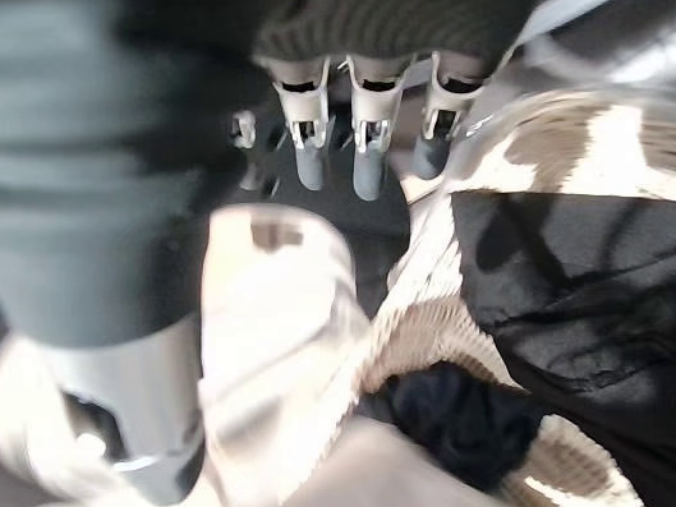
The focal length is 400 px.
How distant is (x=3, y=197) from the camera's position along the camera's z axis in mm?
47

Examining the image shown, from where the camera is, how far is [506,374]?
289 millimetres

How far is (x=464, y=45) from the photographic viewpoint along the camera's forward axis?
8.2 cm

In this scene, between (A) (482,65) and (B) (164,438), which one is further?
(A) (482,65)

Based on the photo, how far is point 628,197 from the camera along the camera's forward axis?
0.240 m

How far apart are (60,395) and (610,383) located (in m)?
0.268

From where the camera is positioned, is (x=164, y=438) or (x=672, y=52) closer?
(x=164, y=438)

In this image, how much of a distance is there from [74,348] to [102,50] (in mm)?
44

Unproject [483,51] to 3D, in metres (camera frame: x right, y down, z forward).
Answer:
(0.029, -0.040, 0.085)

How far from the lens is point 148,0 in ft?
0.135

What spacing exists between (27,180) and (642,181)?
0.282 m

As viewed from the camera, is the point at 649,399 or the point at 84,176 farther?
the point at 649,399

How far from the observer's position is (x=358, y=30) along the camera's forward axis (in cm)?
7.0

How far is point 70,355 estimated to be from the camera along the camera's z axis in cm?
6.1

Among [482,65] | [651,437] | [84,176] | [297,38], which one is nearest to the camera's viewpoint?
[84,176]

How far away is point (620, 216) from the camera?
9.52 inches

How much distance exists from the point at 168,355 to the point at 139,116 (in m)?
0.039

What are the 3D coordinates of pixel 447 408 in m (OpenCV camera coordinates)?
(0.079, 0.112, 0.288)

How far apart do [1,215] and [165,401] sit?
4.0cm

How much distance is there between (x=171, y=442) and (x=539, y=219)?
25.1 centimetres

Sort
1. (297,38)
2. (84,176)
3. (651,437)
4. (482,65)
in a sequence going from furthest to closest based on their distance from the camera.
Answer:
(651,437) > (482,65) > (297,38) > (84,176)

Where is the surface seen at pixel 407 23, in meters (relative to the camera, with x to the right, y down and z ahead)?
(0.011, -0.038, 0.071)

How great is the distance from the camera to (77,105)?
43 millimetres
